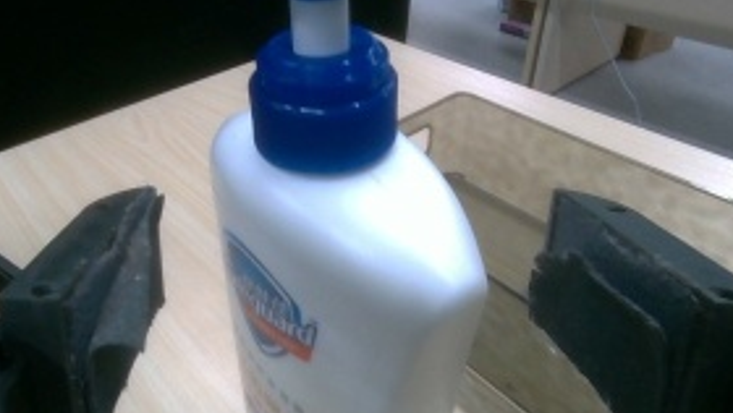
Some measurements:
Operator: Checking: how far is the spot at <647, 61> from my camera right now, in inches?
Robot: 81.4 inches
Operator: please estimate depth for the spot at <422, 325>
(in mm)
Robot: 127 millimetres
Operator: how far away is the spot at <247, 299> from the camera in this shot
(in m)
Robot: 0.165 metres
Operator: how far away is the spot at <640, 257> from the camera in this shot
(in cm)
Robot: 8.4 centimetres
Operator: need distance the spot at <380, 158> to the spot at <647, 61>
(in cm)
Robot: 221.1 centimetres
